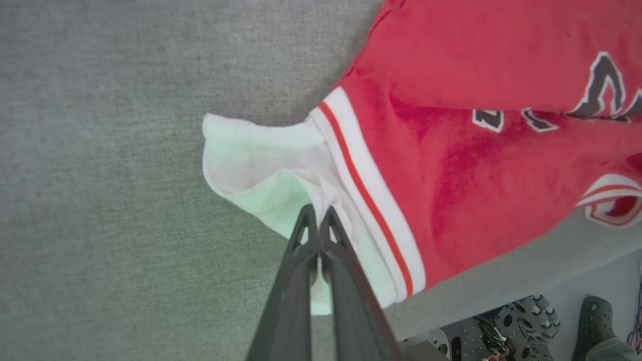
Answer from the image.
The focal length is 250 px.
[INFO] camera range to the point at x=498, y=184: 5.1 inches
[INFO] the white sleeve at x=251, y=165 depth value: 4.2 inches
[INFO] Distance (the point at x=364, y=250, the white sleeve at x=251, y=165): 2.6 inches
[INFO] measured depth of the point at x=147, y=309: 4.3 inches
